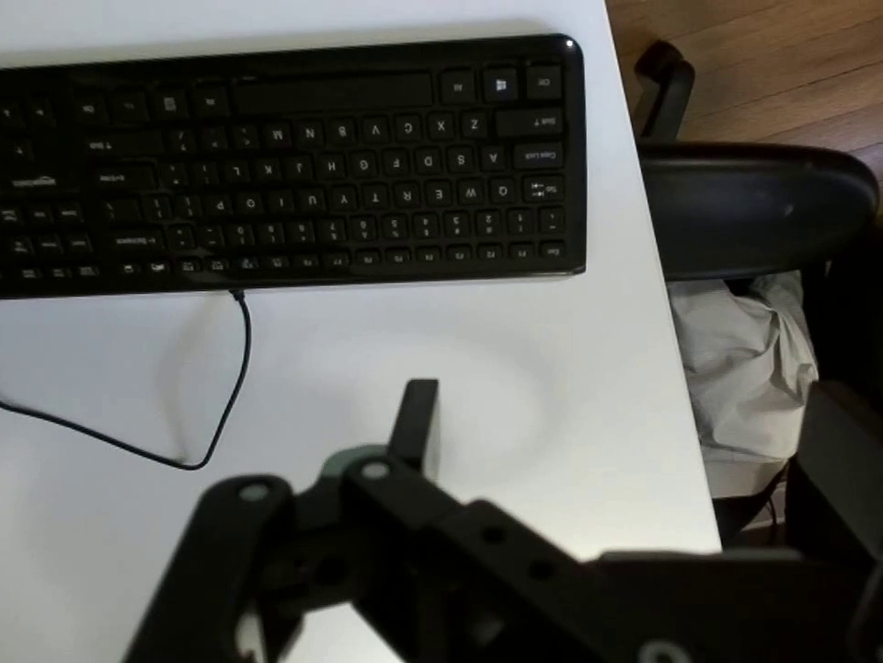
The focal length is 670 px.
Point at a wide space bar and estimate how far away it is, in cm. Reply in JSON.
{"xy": [393, 90], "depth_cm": 37.6}
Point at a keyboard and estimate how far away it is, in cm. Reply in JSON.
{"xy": [368, 164], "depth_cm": 39.3}
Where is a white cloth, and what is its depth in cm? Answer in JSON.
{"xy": [748, 357], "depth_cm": 64.8}
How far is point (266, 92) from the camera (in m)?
0.379
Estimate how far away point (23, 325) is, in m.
0.467
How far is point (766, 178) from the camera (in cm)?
46.2
